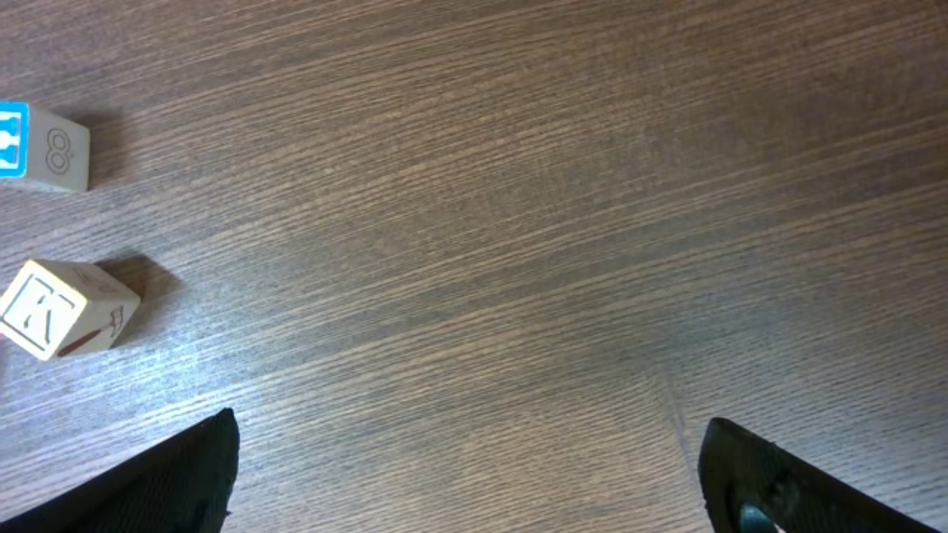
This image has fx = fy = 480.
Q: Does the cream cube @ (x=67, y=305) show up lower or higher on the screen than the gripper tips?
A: The cream cube @ (x=67, y=305) is higher in the picture.
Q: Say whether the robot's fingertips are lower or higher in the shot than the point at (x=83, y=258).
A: The robot's fingertips are lower in the shot.
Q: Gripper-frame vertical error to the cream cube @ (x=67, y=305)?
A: The gripper should go 20 millimeters down.
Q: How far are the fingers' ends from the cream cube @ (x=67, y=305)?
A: 181 millimeters in a straight line.
